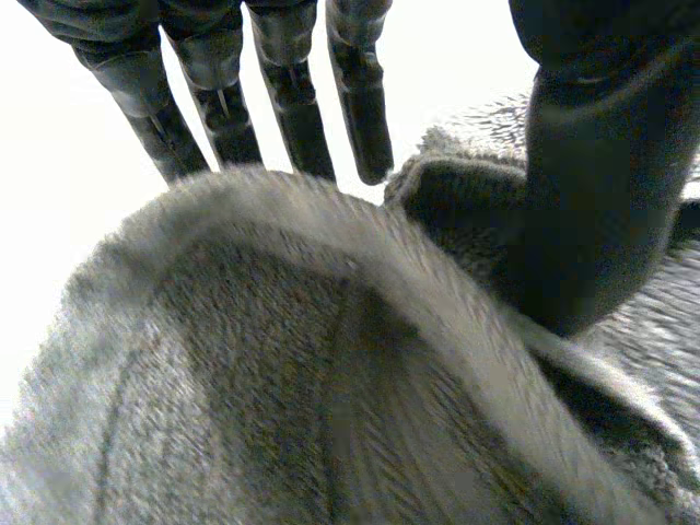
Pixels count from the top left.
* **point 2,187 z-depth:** 0.496 m.
